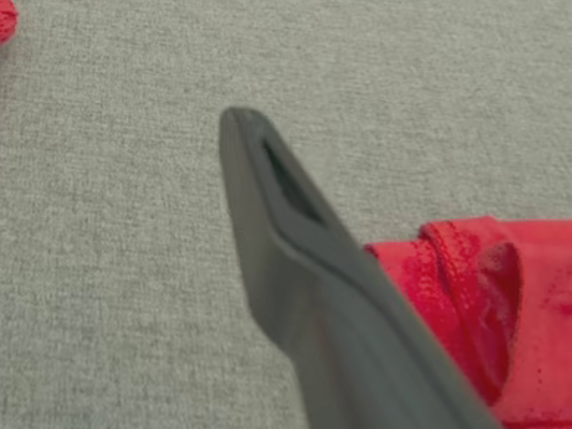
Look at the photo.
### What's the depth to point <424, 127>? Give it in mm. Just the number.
255

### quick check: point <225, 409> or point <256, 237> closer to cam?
point <256, 237>

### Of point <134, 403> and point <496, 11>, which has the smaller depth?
point <134, 403>

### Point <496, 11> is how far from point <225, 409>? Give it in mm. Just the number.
212

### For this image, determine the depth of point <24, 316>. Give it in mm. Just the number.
169

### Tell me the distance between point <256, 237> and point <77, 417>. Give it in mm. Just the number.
94

